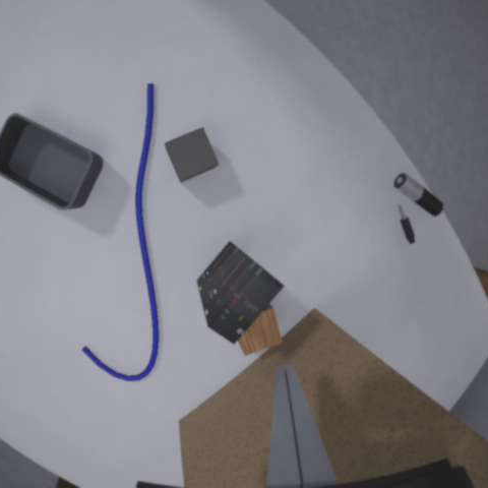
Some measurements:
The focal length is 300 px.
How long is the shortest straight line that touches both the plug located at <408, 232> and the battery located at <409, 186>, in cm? 1
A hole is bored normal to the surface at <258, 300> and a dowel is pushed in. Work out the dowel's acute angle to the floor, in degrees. 90
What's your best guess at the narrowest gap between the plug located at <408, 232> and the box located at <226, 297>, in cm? 17
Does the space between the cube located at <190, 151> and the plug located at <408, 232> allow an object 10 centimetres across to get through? Yes.
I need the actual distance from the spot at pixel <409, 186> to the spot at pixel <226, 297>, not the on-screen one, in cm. 23
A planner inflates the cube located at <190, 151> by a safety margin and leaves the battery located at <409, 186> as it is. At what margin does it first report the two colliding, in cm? 19
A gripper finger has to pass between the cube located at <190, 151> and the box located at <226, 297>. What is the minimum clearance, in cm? 6
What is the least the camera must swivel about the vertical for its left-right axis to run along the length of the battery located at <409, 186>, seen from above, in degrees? 24
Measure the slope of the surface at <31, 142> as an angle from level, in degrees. 0
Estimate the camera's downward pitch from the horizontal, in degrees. 75
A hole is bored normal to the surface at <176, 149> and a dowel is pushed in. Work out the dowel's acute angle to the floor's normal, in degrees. 0
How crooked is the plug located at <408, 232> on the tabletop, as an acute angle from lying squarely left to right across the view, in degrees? 60
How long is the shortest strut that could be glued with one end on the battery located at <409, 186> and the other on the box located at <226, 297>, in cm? 17
